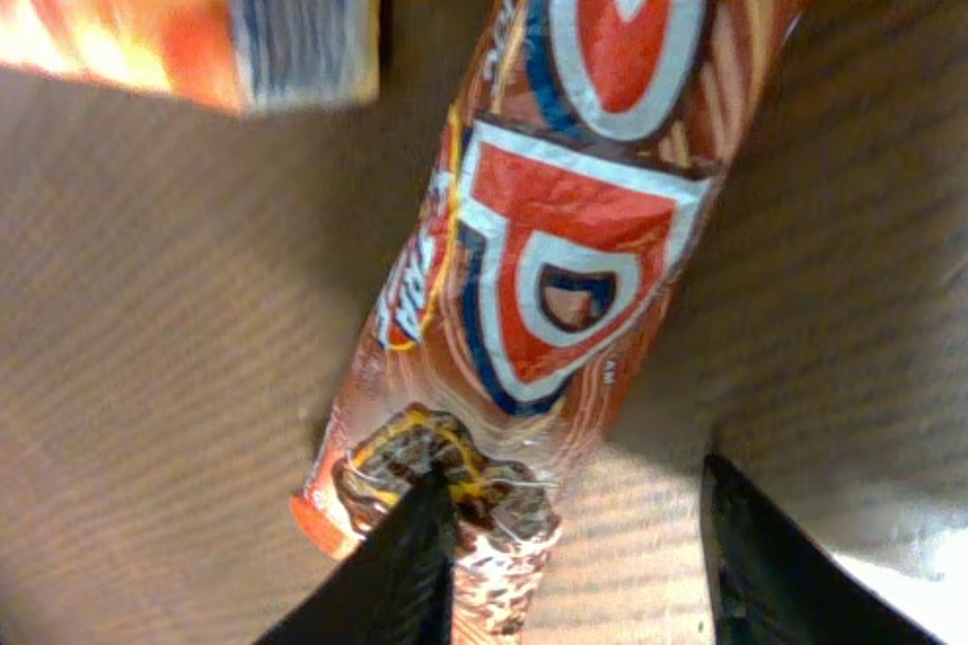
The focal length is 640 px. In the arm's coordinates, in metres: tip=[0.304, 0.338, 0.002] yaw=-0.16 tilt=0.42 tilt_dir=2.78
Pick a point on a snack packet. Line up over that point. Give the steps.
Snack packet: pixel (601, 110)
Spot straight below the gripper: (563, 521)
Gap right in the picture ≈ 0.009 m
Gap up in the picture ≈ 0.061 m
Picture right, in the arm's axes = (cos(yaw), sin(yaw)) = (cos(-0.16), sin(-0.16)) = (0.987, -0.159)
Picture up, in the arm's axes = (-sin(yaw), cos(yaw)) = (0.159, 0.987)
Move = gap right * picture right + gap up * picture up = 0.009 * (0.987, -0.159) + 0.061 * (0.159, 0.987) = (0.019, 0.059) m
Goal = tip + move = (0.304, 0.338) + (0.019, 0.059) = (0.323, 0.397) m
Length of the move = sqrt(0.019^2 + 0.059^2) = 0.062 m
Lined up already (within 0.02 m)? 0.062 >= 0.02, so no
